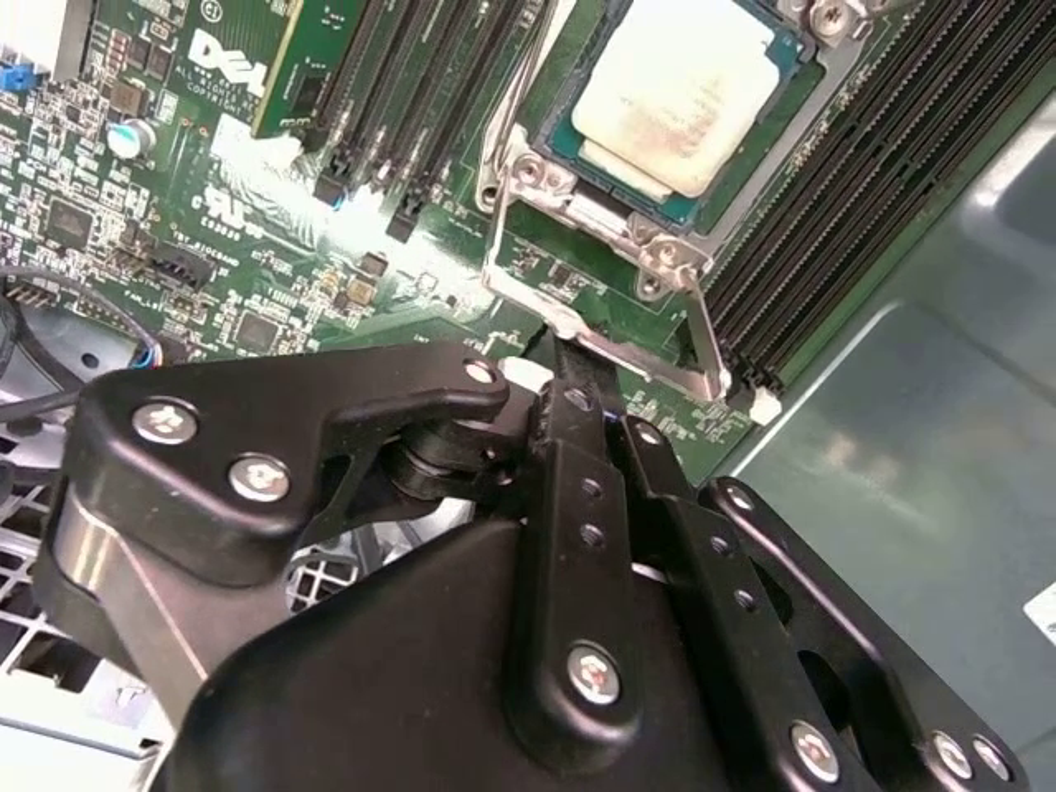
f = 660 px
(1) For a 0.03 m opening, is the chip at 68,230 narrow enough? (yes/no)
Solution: Yes
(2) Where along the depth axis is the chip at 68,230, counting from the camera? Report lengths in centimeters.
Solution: 18.7
